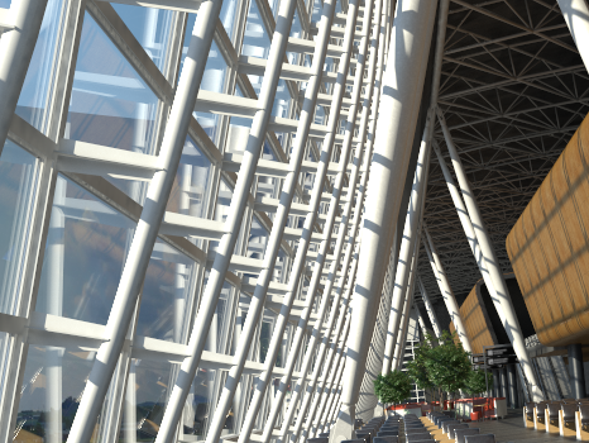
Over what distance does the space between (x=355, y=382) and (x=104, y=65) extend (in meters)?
12.2

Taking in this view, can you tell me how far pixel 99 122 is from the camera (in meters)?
8.45

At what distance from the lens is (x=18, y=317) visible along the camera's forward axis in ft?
23.1

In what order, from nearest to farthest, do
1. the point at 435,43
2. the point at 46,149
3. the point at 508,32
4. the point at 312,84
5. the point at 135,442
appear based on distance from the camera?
the point at 46,149 < the point at 135,442 < the point at 312,84 < the point at 435,43 < the point at 508,32

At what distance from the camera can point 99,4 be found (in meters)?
7.87

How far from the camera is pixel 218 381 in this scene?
15070 mm

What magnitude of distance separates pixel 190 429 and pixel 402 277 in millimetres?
38560

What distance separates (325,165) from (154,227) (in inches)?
329

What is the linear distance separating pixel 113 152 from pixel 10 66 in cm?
278

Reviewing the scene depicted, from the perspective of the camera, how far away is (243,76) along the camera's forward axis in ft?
44.0

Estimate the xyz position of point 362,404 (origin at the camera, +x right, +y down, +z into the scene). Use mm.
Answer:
(3480, 9483, 57494)

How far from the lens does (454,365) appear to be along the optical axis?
5141cm

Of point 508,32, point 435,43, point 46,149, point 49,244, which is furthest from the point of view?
point 508,32

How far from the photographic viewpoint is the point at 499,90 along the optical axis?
60.3 meters

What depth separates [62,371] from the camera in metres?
8.31

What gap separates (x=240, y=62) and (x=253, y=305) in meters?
2.72

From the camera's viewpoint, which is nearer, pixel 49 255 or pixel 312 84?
pixel 49 255

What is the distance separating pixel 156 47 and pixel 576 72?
51153 mm

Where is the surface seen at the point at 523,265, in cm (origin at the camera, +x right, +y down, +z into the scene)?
(934, 173, 4498)

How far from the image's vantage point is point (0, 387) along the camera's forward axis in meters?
7.11

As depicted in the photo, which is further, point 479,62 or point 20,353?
point 479,62

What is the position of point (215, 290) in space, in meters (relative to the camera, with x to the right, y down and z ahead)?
(-0.68, 0.61, 9.86)

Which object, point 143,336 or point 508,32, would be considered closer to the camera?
point 143,336
